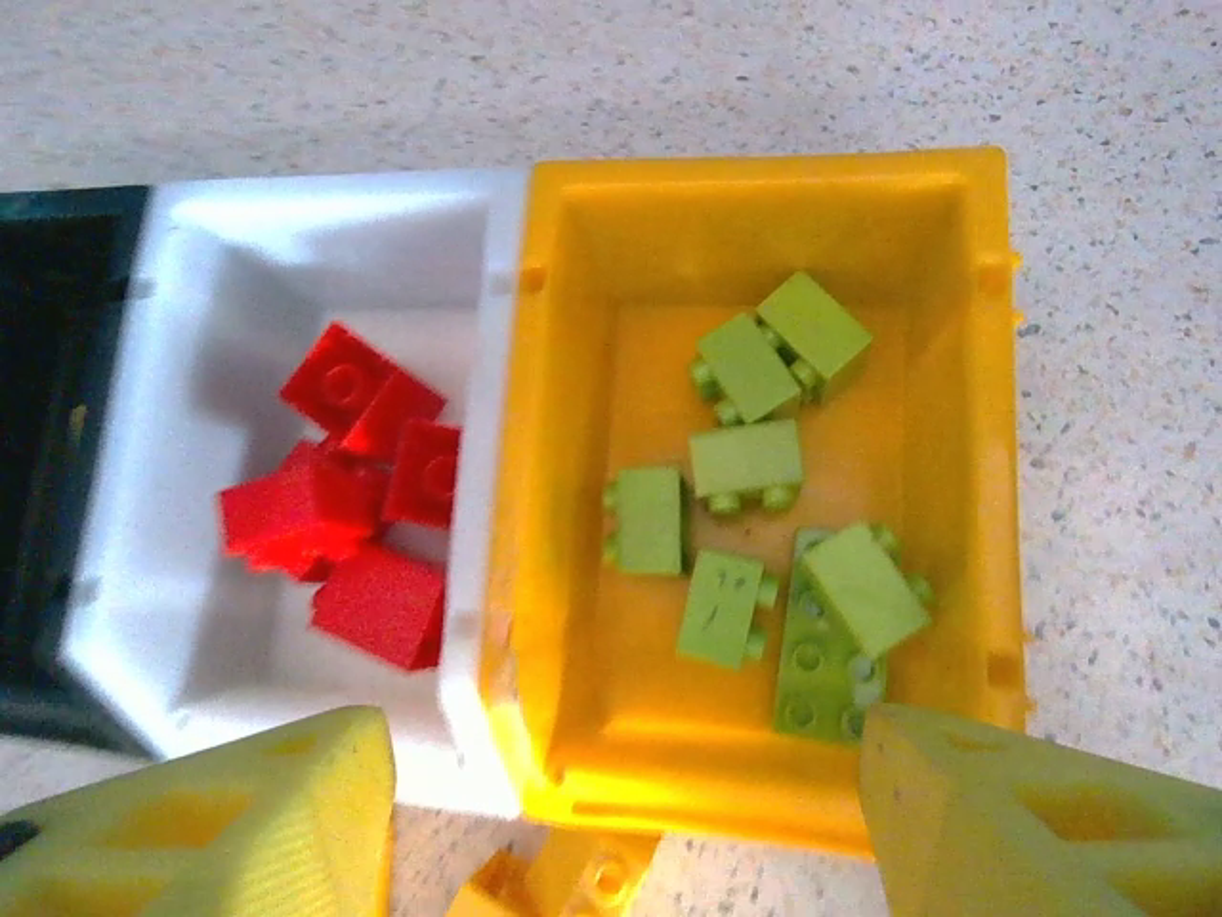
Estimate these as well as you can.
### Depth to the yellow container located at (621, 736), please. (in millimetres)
The z-distance from the camera to the yellow container located at (621, 736) is 226mm.

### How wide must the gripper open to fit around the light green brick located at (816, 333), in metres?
The physical width of the light green brick located at (816, 333) comes out to 0.021m.

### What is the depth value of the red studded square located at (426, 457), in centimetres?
From where the picture was taken, the red studded square located at (426, 457) is about 23.0cm away.

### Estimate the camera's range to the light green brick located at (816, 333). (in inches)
From the lens, the light green brick located at (816, 333) is about 8.8in away.

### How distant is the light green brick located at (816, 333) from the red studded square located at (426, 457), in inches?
The real-world distance between the red studded square located at (426, 457) and the light green brick located at (816, 333) is approximately 4.9in.

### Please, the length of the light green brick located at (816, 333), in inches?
Physically, the light green brick located at (816, 333) is about 1.4in in length.

